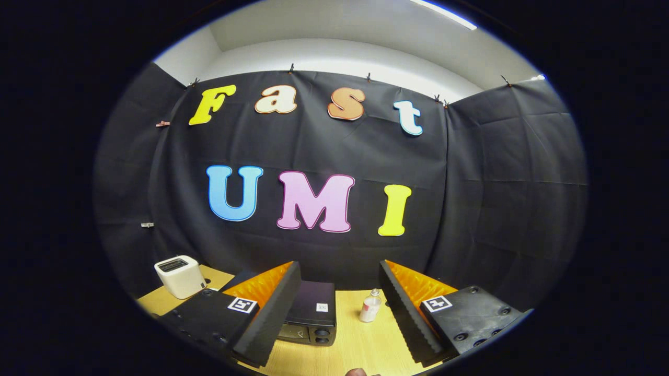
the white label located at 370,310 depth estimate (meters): 0.43
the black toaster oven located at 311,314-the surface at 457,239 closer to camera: black toaster oven located at 311,314
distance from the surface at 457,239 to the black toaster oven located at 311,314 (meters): 0.80
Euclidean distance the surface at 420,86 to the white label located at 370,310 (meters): 1.38
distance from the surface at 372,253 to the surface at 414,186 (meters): 0.44
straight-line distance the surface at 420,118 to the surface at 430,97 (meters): 0.25
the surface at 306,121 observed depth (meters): 0.74
